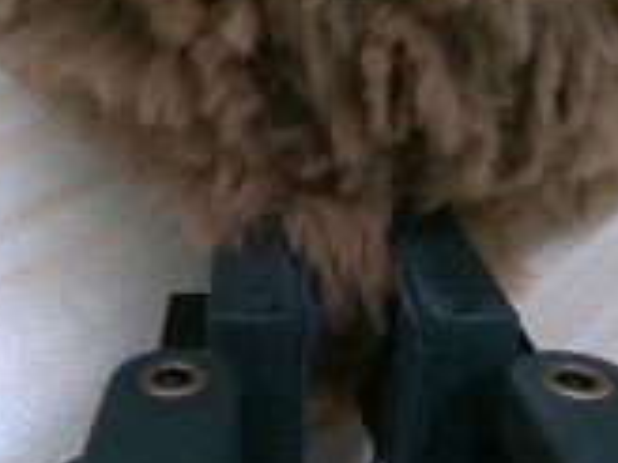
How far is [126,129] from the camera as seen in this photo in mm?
84

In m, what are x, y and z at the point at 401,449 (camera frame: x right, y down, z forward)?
(0.009, 0.021, 0.079)

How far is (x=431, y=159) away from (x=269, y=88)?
1.7 centimetres

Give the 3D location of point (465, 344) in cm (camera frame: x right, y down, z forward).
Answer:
(1.4, 1.0, 7.3)

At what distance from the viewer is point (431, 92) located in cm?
7.4

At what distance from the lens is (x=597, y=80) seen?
7.6 centimetres

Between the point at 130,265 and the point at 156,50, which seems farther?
the point at 130,265

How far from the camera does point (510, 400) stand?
6.8 cm

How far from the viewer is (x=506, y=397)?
6.9 centimetres

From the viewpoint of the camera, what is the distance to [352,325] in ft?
0.286

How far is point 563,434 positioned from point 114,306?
0.068 metres

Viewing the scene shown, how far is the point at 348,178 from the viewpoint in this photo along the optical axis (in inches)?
3.23

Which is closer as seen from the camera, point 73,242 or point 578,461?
point 578,461

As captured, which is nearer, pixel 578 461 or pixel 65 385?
pixel 578 461

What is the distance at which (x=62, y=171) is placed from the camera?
0.403 ft

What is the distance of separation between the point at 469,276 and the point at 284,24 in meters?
0.029

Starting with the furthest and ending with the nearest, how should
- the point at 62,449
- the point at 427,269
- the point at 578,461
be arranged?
the point at 62,449
the point at 427,269
the point at 578,461

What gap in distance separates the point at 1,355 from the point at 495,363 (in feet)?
0.218

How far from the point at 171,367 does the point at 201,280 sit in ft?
0.127

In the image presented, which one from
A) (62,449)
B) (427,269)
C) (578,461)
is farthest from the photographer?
(62,449)

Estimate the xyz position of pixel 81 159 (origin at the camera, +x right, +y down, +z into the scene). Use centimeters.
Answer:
(-3.5, -1.1, 12.4)

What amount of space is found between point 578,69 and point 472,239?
0.077 feet

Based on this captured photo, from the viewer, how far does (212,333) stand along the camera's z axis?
2.85 inches
